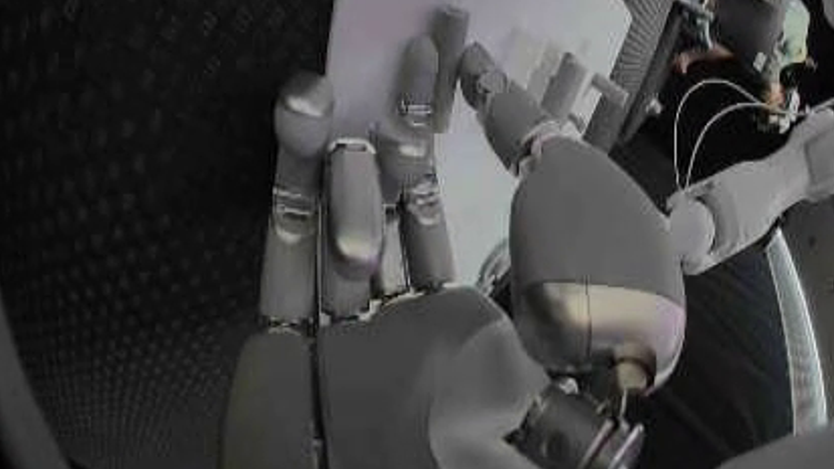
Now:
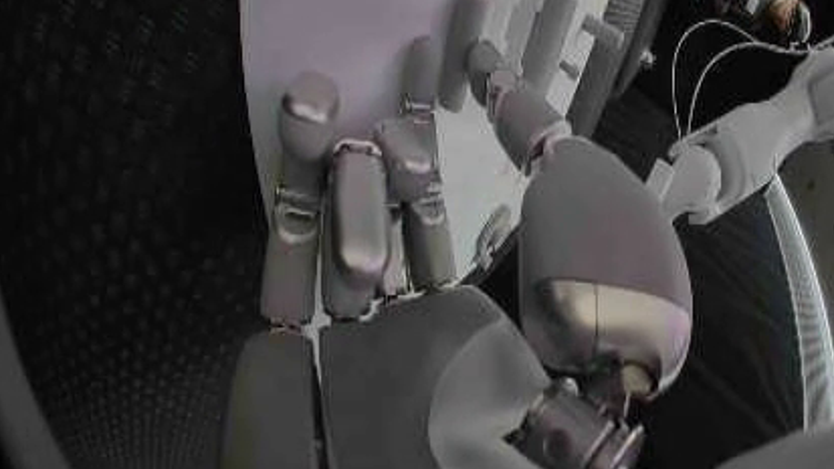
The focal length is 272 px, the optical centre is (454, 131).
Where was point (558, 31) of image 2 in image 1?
[569, 91]
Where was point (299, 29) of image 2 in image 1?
[370, 78]
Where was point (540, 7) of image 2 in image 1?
[555, 71]
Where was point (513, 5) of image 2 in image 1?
[533, 69]
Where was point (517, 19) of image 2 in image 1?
[535, 80]
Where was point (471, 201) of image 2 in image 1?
[480, 231]
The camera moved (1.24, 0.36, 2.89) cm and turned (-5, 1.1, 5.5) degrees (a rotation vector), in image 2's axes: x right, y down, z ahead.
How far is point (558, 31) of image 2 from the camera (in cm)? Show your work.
Same point in image 1: (569, 91)
Lens distortion: too large to triangulate
Estimated depth ≈ 15.8 cm
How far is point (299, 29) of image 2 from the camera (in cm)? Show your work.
Same point in image 1: (370, 78)
Lens distortion: too large to triangulate
Estimated depth ≈ 8.2 cm
